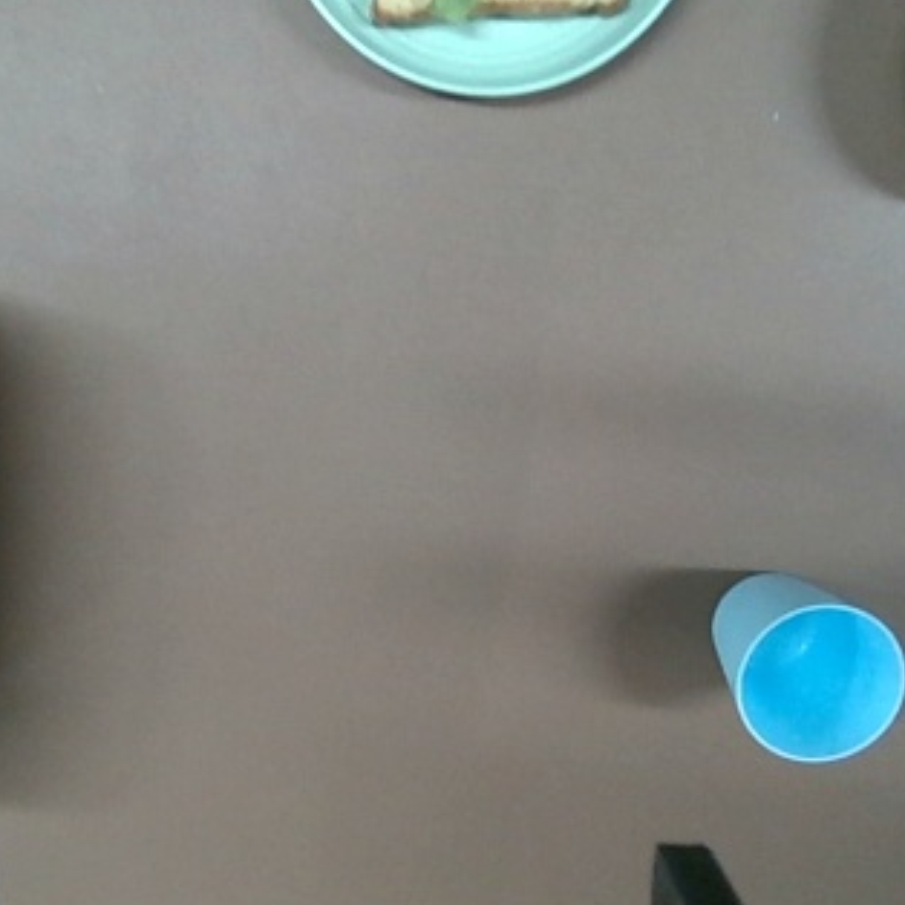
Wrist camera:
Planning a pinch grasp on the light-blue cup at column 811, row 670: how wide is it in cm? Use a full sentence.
The estimated width of the light-blue cup at column 811, row 670 is 9.2 cm.
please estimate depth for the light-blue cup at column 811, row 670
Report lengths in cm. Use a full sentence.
The light-blue cup at column 811, row 670 has a depth from the camera of 55.9 cm.
